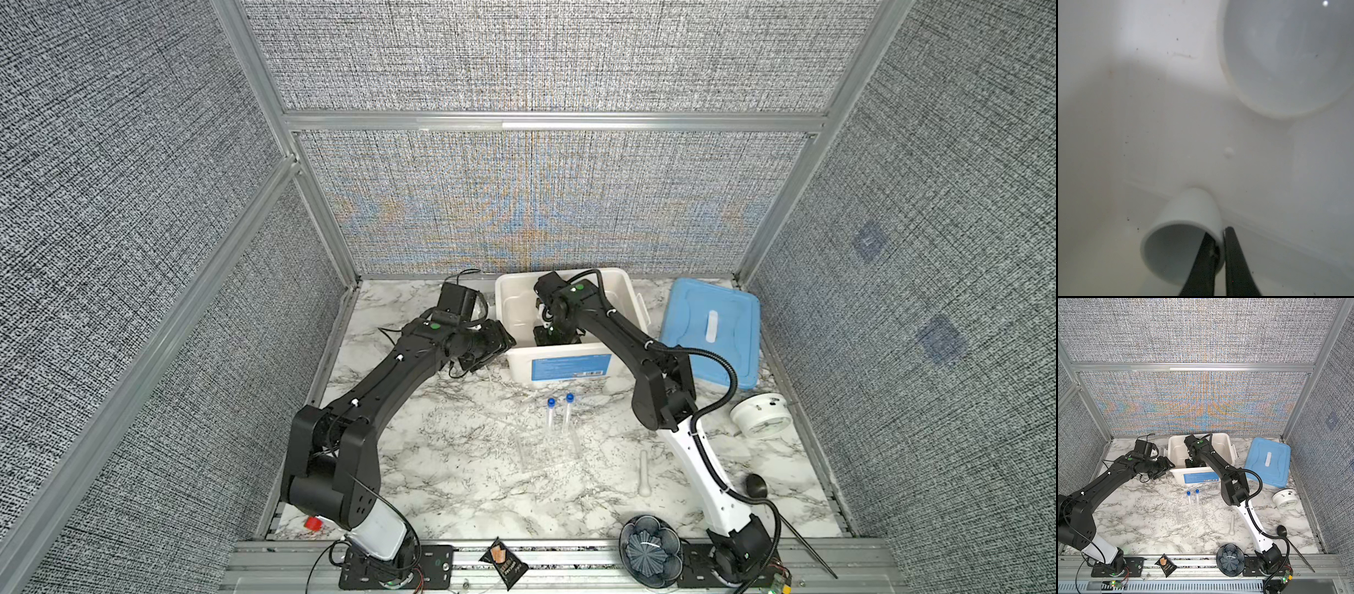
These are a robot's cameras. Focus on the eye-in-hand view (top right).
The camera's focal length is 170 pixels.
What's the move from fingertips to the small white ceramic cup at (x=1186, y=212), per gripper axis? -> Left: 1.8 centimeters; up: 1.5 centimeters; forward: 0.3 centimeters.
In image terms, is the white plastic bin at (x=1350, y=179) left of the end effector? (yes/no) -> No.
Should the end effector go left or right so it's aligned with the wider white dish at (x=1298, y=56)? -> Right.
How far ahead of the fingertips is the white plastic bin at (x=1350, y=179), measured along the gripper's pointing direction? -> About 1.7 centimeters.
